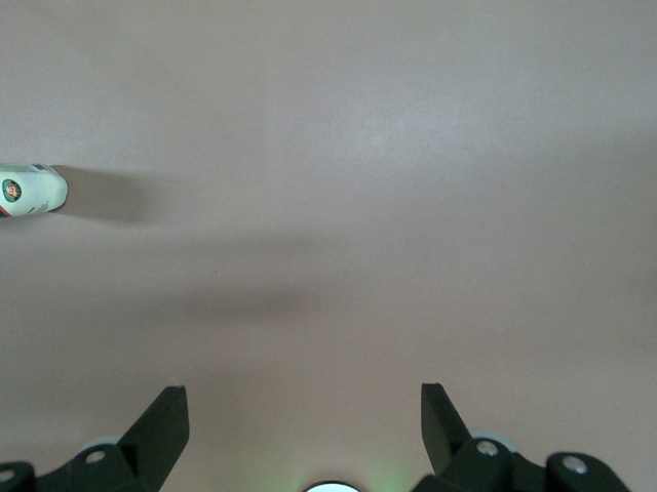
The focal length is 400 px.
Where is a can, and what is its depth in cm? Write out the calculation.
Position in the image: (33, 191)
Edges: (34, 164), (34, 213)
Size in the image = 213 − 164 = 49 px
Actual size ≈ 7.1 cm
Depth = focal length × actual size / size in the image = 400 × 7.1 / 49 = 58.0 cm
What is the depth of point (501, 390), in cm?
66.2
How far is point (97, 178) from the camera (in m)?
0.611
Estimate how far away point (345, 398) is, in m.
0.671
